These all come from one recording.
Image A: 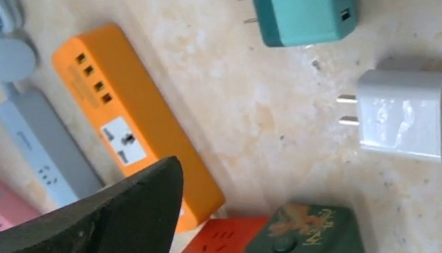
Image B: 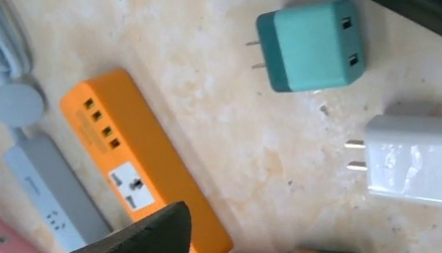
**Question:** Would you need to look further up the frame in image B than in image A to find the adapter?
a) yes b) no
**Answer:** b

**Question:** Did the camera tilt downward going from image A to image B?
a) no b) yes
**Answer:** a

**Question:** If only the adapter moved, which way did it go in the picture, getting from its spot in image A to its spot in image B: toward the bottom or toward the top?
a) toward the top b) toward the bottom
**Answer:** b

